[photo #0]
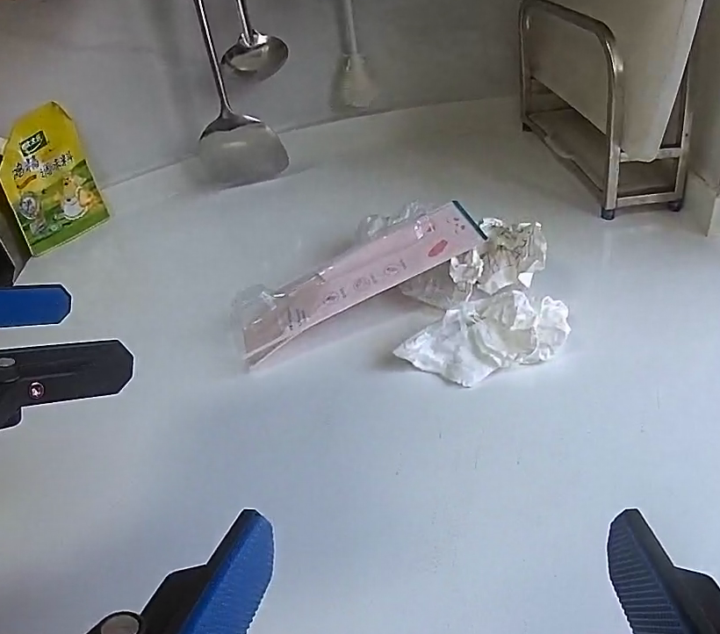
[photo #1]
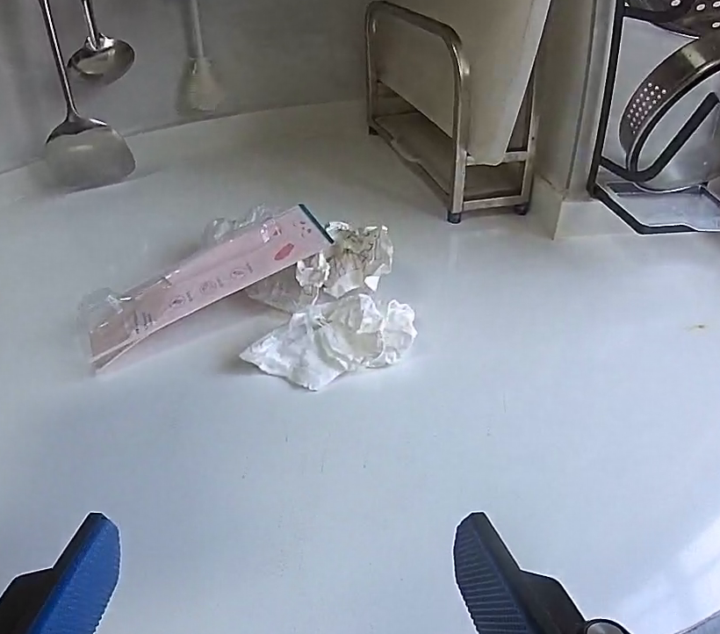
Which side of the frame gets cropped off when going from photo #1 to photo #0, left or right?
right
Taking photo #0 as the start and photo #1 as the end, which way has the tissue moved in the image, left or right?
left
